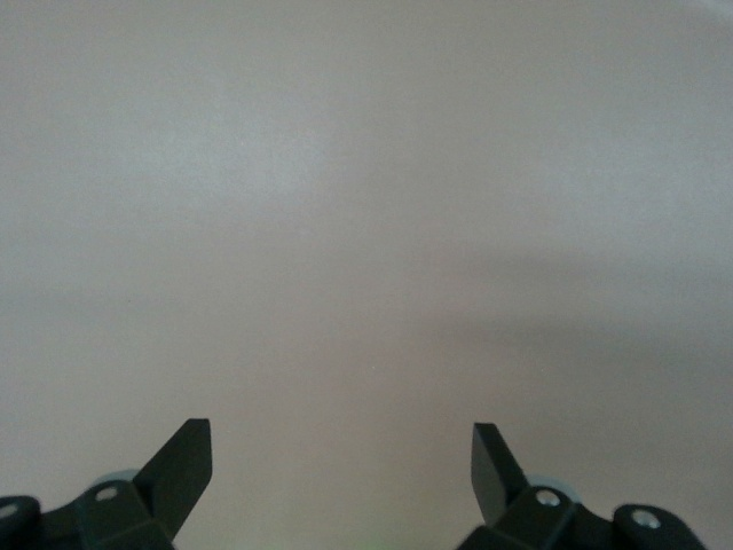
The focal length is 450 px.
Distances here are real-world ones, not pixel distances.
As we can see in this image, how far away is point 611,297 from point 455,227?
23.0cm

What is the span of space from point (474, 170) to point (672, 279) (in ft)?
0.990

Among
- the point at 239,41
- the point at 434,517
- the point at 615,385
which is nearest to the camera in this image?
the point at 239,41

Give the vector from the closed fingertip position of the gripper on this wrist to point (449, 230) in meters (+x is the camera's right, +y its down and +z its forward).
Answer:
(0.115, -0.127, 0.421)

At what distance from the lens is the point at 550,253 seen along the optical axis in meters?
0.585

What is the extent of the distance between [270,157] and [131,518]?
1.743ft

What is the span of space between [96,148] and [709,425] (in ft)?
3.005

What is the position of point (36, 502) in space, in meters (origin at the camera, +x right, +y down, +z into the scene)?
(-0.076, 0.050, 0.100)

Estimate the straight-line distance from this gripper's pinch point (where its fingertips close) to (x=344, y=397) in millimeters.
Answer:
473

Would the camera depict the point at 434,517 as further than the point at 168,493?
Yes

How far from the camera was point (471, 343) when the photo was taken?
60.7cm

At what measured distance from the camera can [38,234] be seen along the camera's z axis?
60.4 centimetres

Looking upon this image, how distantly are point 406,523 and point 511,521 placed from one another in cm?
63.2

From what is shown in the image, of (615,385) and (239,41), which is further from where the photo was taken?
(615,385)

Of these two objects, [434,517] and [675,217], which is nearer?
[675,217]

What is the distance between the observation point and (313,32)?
1.812 ft

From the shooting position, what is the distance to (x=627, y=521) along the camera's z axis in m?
0.096

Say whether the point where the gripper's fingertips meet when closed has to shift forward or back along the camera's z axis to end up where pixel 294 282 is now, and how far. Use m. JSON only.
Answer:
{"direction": "forward", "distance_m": 0.438}

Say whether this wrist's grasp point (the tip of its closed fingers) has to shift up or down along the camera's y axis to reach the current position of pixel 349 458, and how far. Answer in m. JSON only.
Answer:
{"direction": "down", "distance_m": 0.196}

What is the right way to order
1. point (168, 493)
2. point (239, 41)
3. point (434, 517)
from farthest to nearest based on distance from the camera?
point (434, 517) → point (239, 41) → point (168, 493)

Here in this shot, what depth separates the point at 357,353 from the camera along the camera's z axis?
2.017 feet

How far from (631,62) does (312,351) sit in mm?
552

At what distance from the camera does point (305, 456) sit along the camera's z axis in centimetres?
64.2

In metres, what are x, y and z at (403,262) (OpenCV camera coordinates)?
(0.045, -0.023, 0.593)

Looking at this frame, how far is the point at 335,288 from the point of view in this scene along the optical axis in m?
0.602

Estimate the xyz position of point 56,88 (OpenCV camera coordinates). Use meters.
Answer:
(-0.408, -0.249, 0.574)

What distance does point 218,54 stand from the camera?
56.0 centimetres
